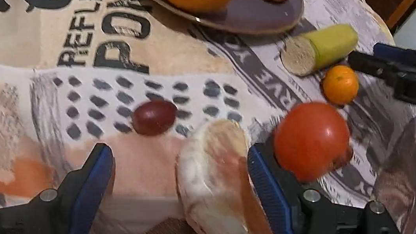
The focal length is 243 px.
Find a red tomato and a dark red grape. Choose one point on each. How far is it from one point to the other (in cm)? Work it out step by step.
Red tomato: at (313, 140), depth ≈ 11.5 cm
Dark red grape: at (153, 117), depth ≈ 14.1 cm
Offset across the image ≈ 8.9 cm
Depth offset = 14.1 − 11.5 = 2.6 cm
Total distance = √(offset across the image² + depth offset²) = √(8.9² + 2.6²) = 9.3 cm
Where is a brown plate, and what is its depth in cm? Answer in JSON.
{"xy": [259, 17], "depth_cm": 22.2}
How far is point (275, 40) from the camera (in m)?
0.212
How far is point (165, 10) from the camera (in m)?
0.210
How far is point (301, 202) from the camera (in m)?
0.069
